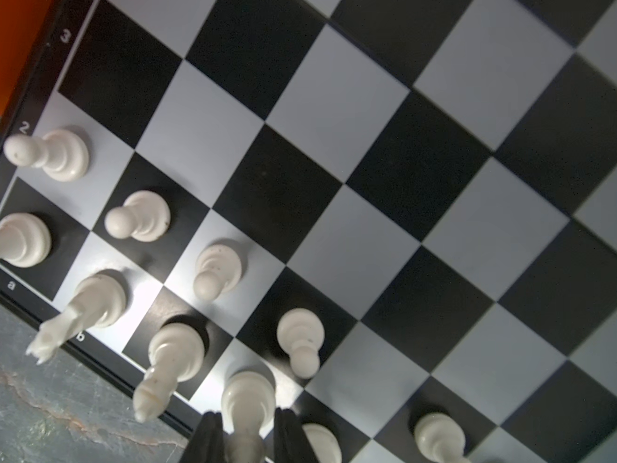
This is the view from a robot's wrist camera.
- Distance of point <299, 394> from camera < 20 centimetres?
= Yes
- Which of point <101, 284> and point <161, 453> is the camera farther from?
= point <161, 453>
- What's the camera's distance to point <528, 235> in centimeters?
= 11.6
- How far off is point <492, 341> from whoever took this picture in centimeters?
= 12.1
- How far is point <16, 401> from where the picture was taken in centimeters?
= 12.1
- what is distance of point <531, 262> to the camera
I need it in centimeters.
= 11.8
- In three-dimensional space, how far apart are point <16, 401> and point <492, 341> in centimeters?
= 20.3
